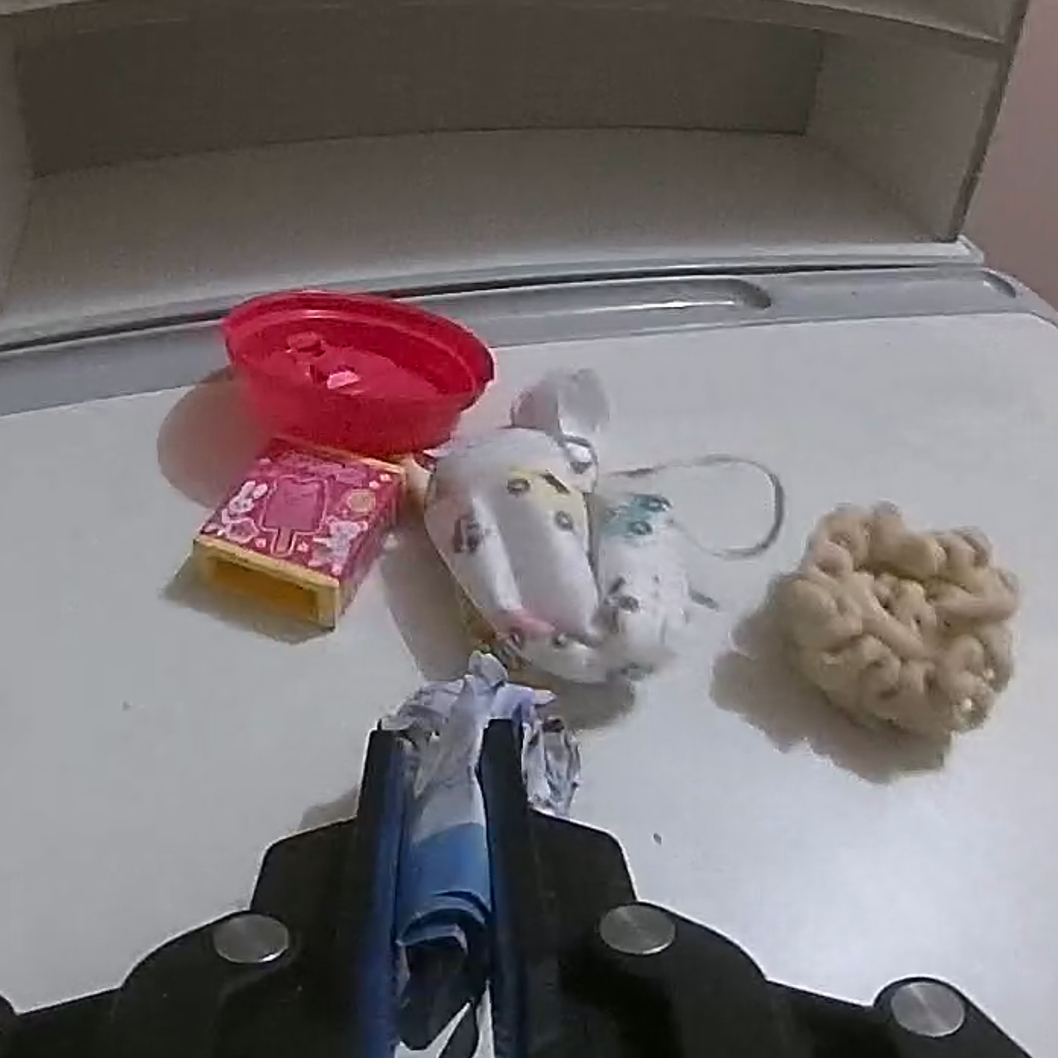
Would the pink box @ (x=297, y=535) be left of centre in a horizontally flipped copy of this image? Answer: no
Reading the photo left to right like a line of English text, do you come to the beige knotted puff before or after the photo's centre? Answer: after
